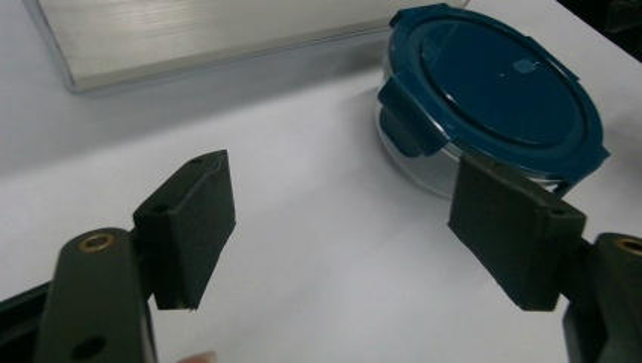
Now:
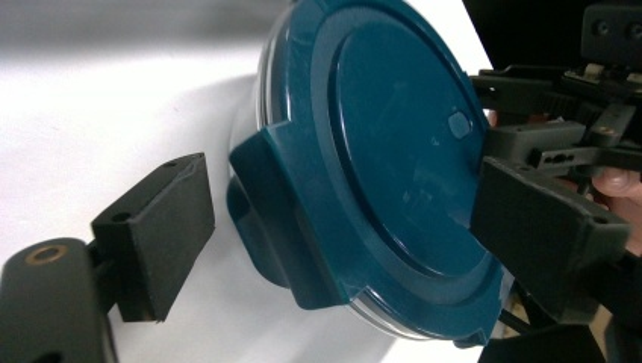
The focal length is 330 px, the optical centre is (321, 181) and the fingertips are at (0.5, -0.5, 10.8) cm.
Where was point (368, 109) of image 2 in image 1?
[447, 63]
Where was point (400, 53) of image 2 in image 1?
[466, 34]
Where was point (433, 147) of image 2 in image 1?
[500, 77]
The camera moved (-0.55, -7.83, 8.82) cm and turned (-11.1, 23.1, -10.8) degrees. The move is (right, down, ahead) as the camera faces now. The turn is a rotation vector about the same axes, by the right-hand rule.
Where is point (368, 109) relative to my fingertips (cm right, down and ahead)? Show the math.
Same point in image 1: (447, 63)
Lens distortion: small
Corrected for the turn = (447, 63) rotated by (11.1, -23.1, 10.8) degrees = (339, 12)
Shift in y = 12 - 109 = -97 px
Pixels from centre = 12 - 181 = -169 px
Depth = (focal length · move down - pixels from centre · move ahead) / shift = (330 · (-7.83) - (-169) · 8.82) / (-97) = (-2583.9 - (-1490.58)) / (-97) = -1093.32 / (-97) = 11.3 cm
Right of the camera = (x - centre x) · depth / focal length = (368 - 321) · 11.3 / 330 = 1.6 cm
Down from the camera = (y - centre y) · depth / focal length = (109 - 181) · 11.3 / 330 = -2.5 cm
Offset = (right, down, depth) - fingertips = (1.6, -2.5, 11.3) - (0.5, -0.5, 10.8) = (1.1, -2.0, 0.5) cm
Between the fingers? maybe
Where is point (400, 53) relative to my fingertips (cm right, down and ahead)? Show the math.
Same point in image 1: (466, 34)
Lens distortion: small
Corrected for the turn = (466, 34) rotated by (11.1, -23.1, 10.8) degrees = (362, -11)
Shift in y = -11 - 53 = -64 px
Pixels from centre = -11 - 181 = -192 px
Depth = (focal length · move down - pixels from centre · move ahead) / shift = (330 · (-7.83) - (-192) · 8.82) / (-64) = (-2583.9 - (-1693.44)) / (-64) = -890.46 / (-64) = 13.9 cm
Right of the camera = (x - centre x) · depth / focal length = (400 - 321) · 13.9 / 330 = 3.3 cm
Down from the camera = (y - centre y) · depth / focal length = (53 - 181) · 13.9 / 330 = -5.4 cm
Offset = (right, down, depth) - fingertips = (3.3, -5.4, 13.9) - (0.5, -0.5, 10.8) = (2.8, -4.9, 3.1) cm
Between the fingers? no
